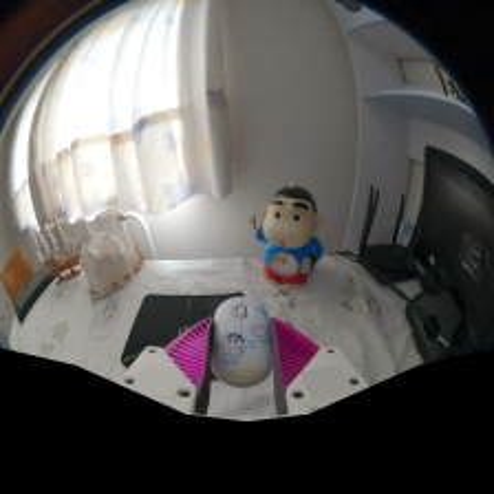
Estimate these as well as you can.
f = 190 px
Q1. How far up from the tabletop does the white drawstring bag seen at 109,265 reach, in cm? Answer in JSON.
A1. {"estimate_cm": 13.7}

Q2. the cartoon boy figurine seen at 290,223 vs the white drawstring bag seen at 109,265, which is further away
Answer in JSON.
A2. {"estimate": "white drawstring bag"}

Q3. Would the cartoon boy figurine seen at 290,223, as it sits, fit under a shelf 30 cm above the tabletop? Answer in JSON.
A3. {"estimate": true}

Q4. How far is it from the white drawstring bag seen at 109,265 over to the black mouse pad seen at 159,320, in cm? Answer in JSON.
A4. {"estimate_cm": 20.9}

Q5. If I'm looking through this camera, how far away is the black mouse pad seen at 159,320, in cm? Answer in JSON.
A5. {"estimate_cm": 36.1}

